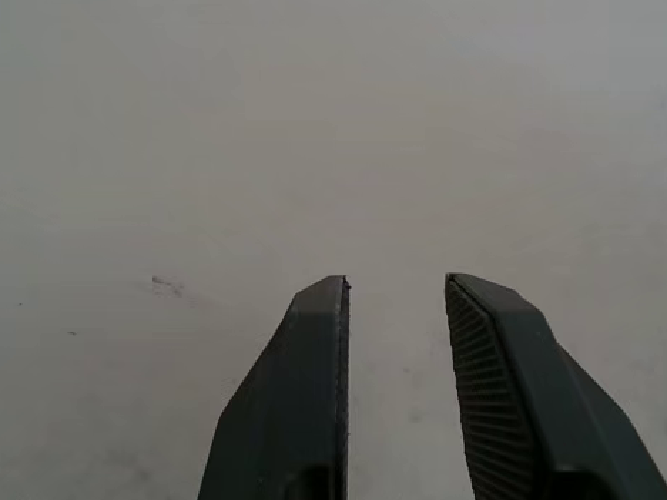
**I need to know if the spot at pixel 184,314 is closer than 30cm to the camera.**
Yes.

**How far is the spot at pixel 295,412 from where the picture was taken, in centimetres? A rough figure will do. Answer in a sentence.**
From the lens, the spot at pixel 295,412 is about 6cm away.

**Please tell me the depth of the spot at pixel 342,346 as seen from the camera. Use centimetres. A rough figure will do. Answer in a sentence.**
Seen from the camera, the spot at pixel 342,346 lies at a depth of 8cm.

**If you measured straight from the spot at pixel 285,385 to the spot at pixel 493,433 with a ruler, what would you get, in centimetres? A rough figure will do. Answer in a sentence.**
A straight line from the spot at pixel 285,385 to the spot at pixel 493,433 would be 3cm long.

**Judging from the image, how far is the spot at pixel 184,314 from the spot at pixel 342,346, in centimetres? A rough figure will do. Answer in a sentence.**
The real-world distance between the spot at pixel 184,314 and the spot at pixel 342,346 is approximately 7cm.

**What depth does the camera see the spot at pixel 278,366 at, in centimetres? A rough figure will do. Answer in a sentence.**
The distance from the camera to the spot at pixel 278,366 is 7cm.

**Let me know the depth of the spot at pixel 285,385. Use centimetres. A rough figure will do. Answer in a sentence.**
The depth of the spot at pixel 285,385 is 7cm.

